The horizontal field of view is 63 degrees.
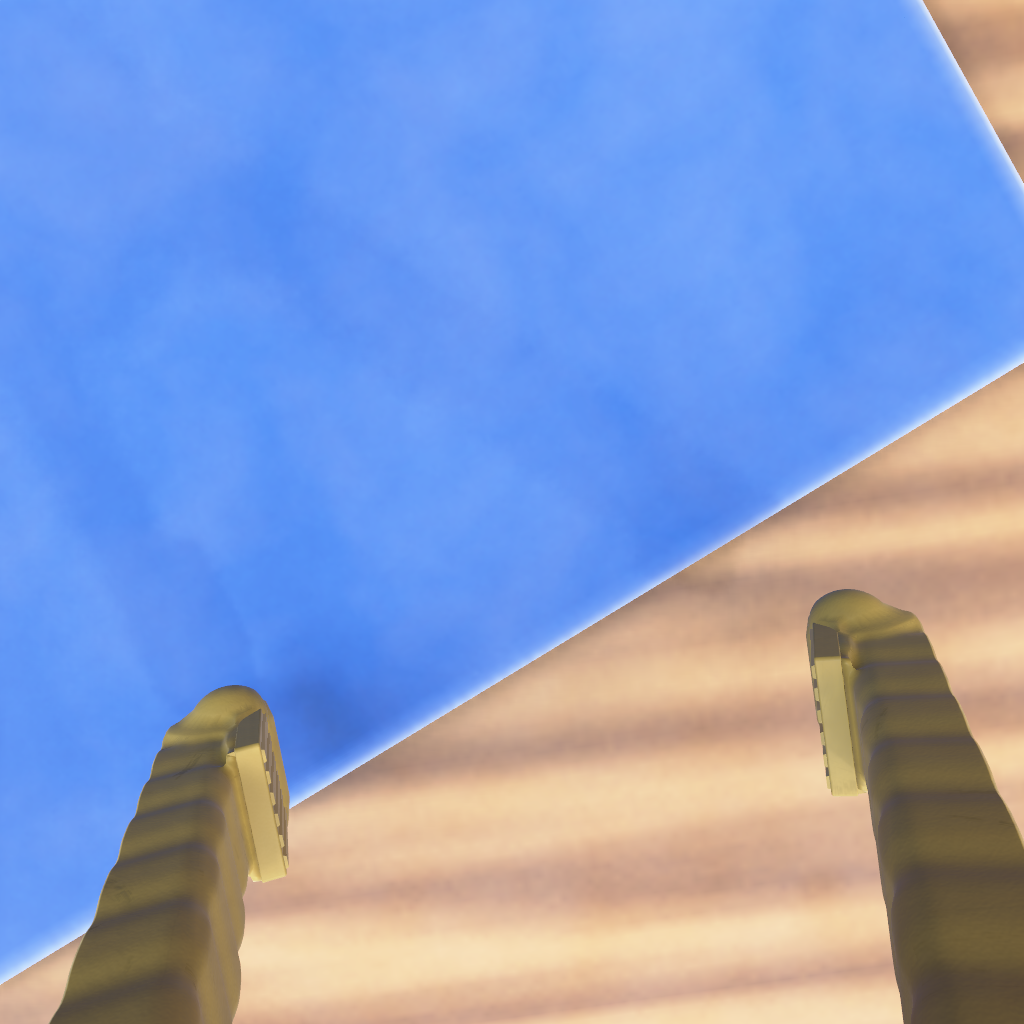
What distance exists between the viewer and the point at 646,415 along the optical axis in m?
0.24

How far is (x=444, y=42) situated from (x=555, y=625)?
165 mm

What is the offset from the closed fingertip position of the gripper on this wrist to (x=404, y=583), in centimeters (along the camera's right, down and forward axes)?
(-4.0, -3.2, 1.8)

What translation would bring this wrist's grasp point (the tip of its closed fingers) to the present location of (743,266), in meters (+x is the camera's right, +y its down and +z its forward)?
(0.056, -0.121, 0.005)

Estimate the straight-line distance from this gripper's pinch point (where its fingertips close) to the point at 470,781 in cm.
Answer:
6.3

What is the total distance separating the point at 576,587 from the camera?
0.24 m

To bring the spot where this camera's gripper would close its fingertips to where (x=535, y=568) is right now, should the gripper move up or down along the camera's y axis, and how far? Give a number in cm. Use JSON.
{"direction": "up", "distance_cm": 3.7}

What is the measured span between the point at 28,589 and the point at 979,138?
0.30 metres

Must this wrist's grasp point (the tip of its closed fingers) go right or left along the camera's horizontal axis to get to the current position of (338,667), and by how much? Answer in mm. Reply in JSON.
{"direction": "left", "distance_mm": 60}

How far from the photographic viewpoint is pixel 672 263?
9.15 inches

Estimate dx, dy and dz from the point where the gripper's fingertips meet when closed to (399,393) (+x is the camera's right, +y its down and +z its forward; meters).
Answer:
(-0.040, -0.087, 0.011)

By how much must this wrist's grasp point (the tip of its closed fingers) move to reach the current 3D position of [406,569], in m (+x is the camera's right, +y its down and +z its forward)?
(-0.039, -0.037, 0.017)

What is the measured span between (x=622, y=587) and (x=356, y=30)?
171mm

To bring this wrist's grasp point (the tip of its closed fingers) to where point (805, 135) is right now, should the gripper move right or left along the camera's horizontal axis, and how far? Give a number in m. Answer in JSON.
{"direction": "right", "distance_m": 0.071}

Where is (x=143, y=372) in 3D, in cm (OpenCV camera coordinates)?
(-10.5, -4.0, 24.0)

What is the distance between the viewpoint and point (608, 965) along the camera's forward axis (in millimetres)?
281

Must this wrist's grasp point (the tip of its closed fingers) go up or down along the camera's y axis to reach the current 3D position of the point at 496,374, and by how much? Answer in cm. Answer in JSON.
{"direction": "up", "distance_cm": 9.2}

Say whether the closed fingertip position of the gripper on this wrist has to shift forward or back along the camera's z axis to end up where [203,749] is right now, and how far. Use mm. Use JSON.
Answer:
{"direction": "back", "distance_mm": 31}

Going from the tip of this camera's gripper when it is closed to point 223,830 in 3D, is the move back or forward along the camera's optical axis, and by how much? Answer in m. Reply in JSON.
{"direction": "back", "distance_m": 0.067}

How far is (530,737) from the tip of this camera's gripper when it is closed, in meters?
0.05
